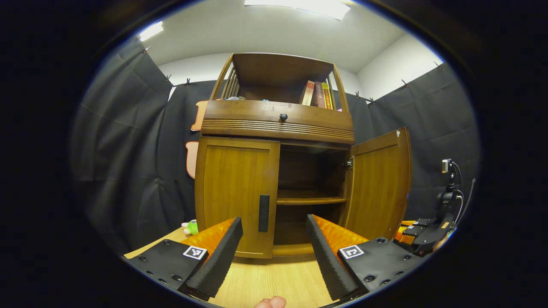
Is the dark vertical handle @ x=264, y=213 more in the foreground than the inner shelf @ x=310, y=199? yes
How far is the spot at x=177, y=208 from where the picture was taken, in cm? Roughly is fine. Its depth is about 87 cm.
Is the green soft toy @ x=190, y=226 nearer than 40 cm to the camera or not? no
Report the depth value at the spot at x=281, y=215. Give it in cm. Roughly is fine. 79 cm or so.
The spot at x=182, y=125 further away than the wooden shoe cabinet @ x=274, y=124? yes
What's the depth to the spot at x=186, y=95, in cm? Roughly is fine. Close to 102 cm.
